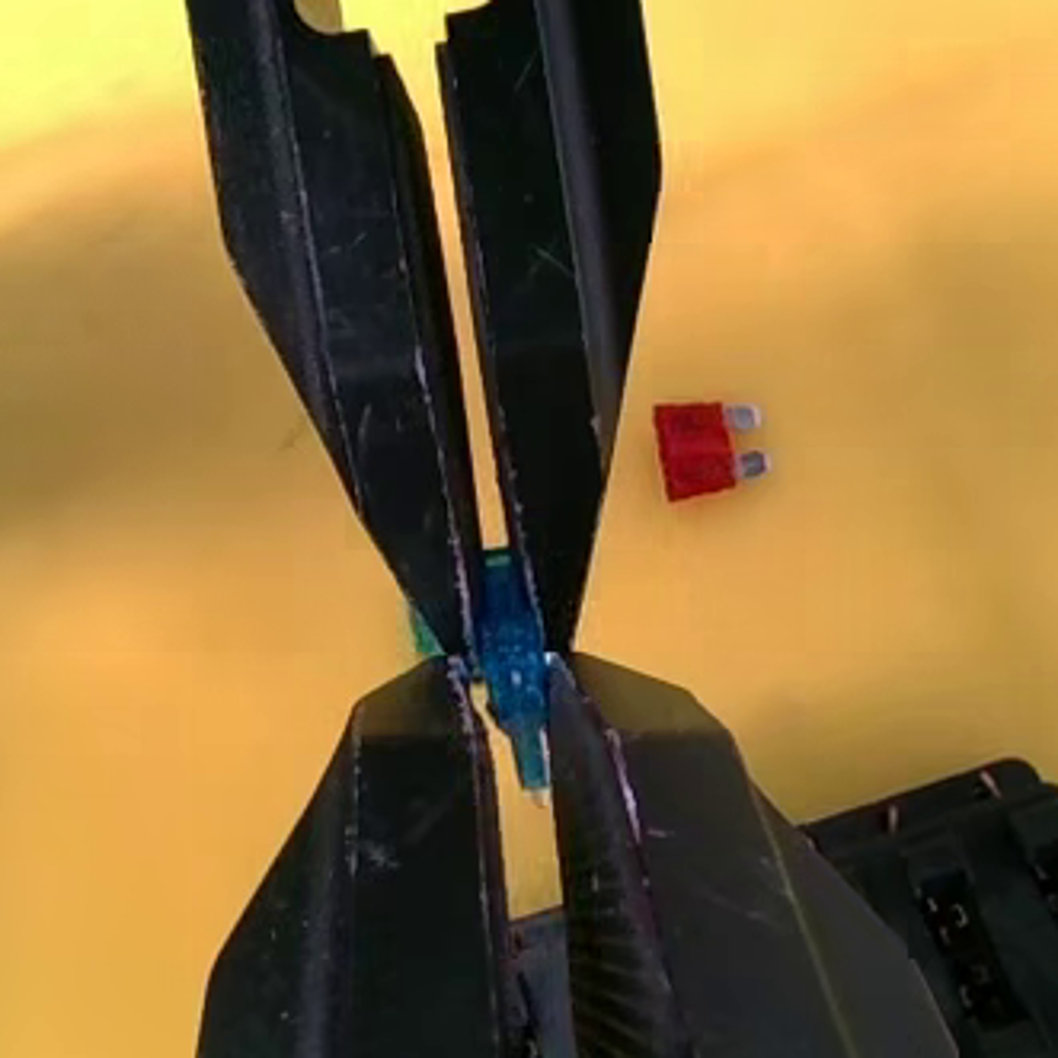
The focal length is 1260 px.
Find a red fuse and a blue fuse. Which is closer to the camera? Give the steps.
Red fuse: pixel (707, 452), depth ≈ 21.7 cm
Blue fuse: pixel (509, 644), depth ≈ 9.9 cm
Comparison: 9.9 < 21.7
Answer: blue fuse
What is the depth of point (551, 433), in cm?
9.9
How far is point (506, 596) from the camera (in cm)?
10.1
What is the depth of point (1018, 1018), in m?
0.163
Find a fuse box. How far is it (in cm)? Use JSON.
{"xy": [973, 938], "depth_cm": 16.9}
